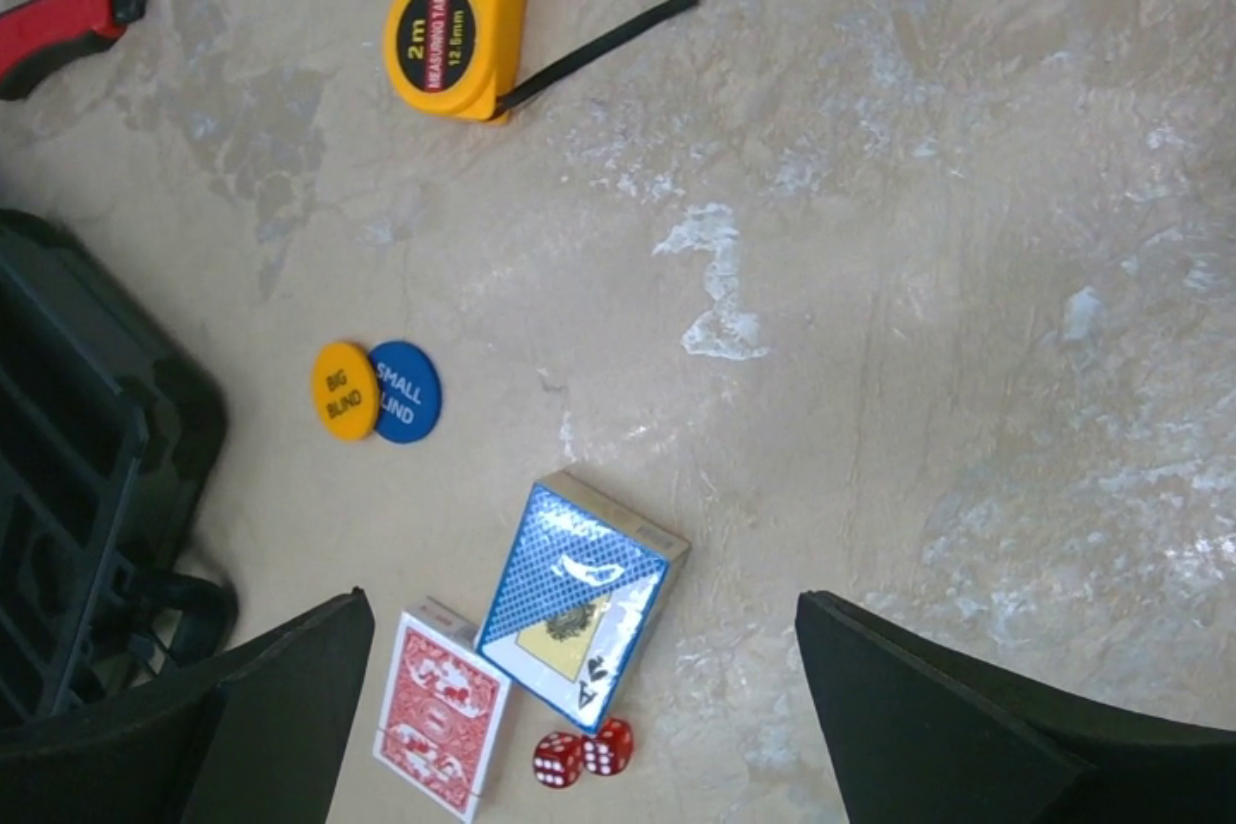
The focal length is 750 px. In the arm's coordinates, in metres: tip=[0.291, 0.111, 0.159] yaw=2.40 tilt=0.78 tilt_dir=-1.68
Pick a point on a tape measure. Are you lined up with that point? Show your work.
Tape measure: at (452, 55)
Spot straight below the gripper: (788, 470)
Offset right in the picture ≈ -0.127 m
Offset up in the picture ≈ 0.159 m
Picture right, in the arm's axes = (cos(yaw), sin(yaw)) = (cos(2.40), sin(2.40)) = (-0.737, 0.675)
Picture up, in the arm's axes = (-sin(yaw), cos(yaw)) = (-0.675, -0.737)
Move = offset right · picture right + offset up · picture up = -0.127 · (-0.737, 0.675) + 0.159 · (-0.675, -0.737) = (-0.014, -0.203) m
Target = tip + move = (0.291, 0.111) + (-0.014, -0.203) = (0.277, -0.092) m
Distance to move = √((-0.014)² + (-0.203)²) = 0.203 m
Lined up (within 0.02 m)? 0.203 ≥ 0.02, so no
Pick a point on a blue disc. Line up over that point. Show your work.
Blue disc: at (407, 376)
Spot straight below the gripper: (788, 470)
Offset right in the picture ≈ -0.176 m
Offset up in the picture ≈ 0.031 m
Picture right, in the arm's axes = (cos(yaw), sin(yaw)) = (cos(2.40), sin(2.40)) = (-0.737, 0.675)
Picture up, in the arm's axes = (-sin(yaw), cos(yaw)) = (-0.675, -0.737)
Move = offset right · picture right + offset up · picture up = -0.176 · (-0.737, 0.675) + 0.031 · (-0.675, -0.737) = (0.109, -0.142) m
Target = tip + move = (0.291, 0.111) + (0.109, -0.142) = (0.400, -0.031) m
Distance to move = √(0.109² + (-0.142)²) = 0.179 m
Lined up already (within 0.02 m)? 0.179 ≥ 0.02, so no
